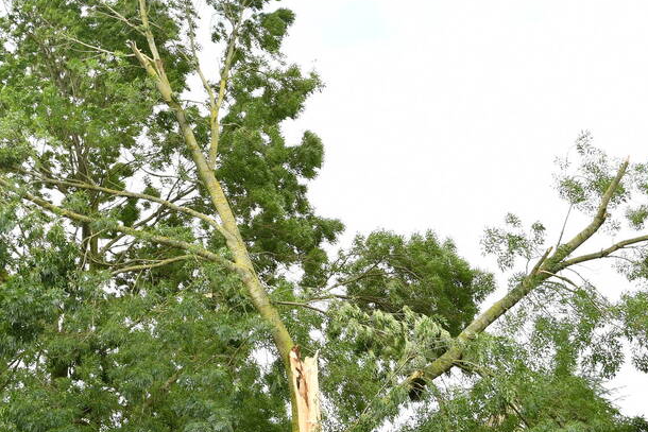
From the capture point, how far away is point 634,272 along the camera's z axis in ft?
49.8

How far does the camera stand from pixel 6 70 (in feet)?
51.3

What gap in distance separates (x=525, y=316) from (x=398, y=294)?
3.02 meters

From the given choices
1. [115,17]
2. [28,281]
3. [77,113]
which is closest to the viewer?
[28,281]

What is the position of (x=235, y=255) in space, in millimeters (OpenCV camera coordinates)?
(-1407, 623, 15571)

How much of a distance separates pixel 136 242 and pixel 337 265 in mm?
3543

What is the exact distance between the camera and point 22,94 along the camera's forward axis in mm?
14623

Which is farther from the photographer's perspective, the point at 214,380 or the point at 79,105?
the point at 79,105

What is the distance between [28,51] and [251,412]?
7.51m

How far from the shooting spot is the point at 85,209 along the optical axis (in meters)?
16.6

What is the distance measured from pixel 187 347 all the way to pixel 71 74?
6133mm

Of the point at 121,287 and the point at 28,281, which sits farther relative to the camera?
the point at 121,287

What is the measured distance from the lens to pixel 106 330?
1324cm

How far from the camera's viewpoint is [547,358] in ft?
45.2

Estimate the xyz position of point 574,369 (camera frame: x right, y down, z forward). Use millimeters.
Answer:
(3477, 2141, 13776)

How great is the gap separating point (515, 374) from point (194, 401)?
4.30 m

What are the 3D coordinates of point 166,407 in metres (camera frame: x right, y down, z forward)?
(-2.17, 2.63, 13.51)

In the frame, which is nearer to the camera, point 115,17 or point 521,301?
point 521,301

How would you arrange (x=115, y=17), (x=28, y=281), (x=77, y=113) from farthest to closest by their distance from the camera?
(x=115, y=17) → (x=77, y=113) → (x=28, y=281)

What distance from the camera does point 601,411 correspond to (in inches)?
525

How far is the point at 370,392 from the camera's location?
1343cm

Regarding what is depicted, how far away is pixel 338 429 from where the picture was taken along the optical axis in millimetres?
13471

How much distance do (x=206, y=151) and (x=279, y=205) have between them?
6.32ft
